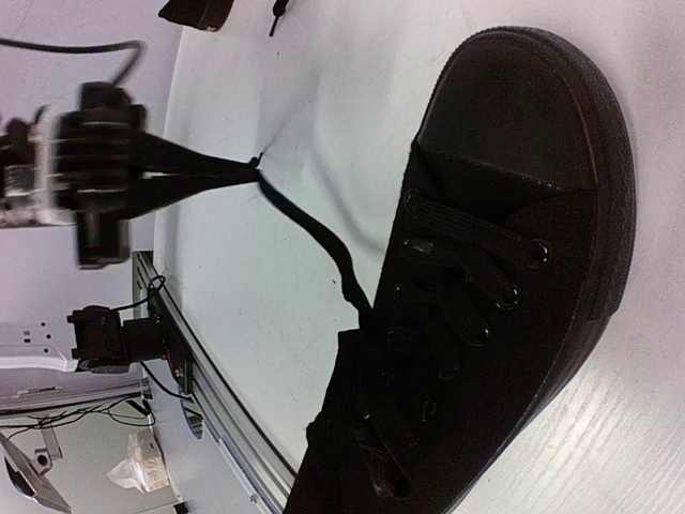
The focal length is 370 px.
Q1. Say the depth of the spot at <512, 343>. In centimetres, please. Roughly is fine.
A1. Around 11cm.

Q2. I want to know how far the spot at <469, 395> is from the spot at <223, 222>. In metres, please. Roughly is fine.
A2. Close to 0.30m.

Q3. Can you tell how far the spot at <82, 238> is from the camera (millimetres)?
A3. The camera is 161mm from the spot at <82, 238>.

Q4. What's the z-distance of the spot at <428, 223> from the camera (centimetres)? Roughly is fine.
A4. About 12cm.

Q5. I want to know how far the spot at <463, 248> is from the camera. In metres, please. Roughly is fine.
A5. About 0.11m from the camera.

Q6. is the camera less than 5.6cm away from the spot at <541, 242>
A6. no

